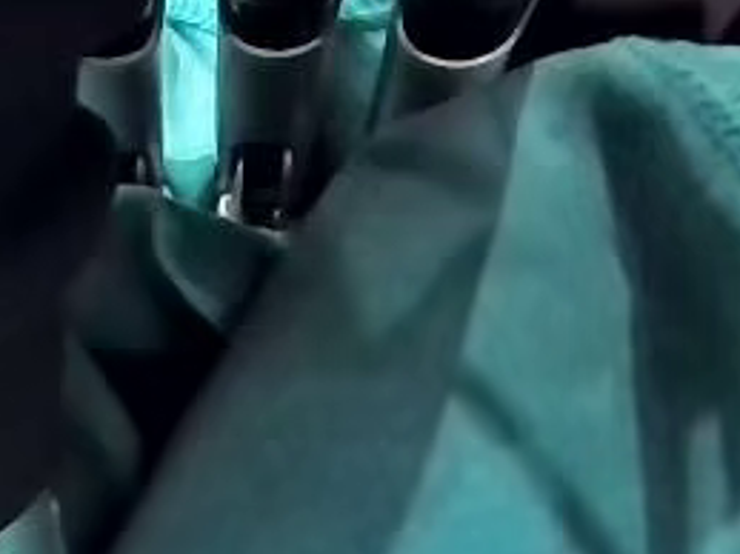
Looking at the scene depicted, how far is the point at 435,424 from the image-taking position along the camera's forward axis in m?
0.10

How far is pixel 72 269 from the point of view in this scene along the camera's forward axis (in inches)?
2.42

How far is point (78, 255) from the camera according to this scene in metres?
0.06

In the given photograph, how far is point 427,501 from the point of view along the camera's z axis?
9.6 cm

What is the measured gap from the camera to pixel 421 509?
9.6 cm

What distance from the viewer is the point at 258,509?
0.303 ft

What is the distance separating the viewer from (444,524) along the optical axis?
96 millimetres

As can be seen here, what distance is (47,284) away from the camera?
0.06 meters
